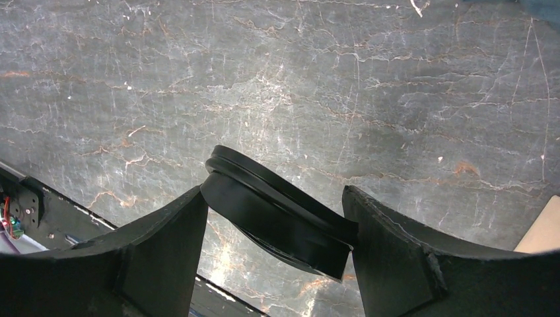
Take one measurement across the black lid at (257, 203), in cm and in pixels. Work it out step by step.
Physical span ~ 7.2 cm
Opposite edges: (209, 174), (346, 258)
Apparent span = sqrt((346 - 209)**2 + (258 - 174)**2) = 161 px
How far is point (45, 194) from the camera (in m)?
0.459
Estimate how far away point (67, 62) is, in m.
0.374
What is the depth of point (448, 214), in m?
0.262
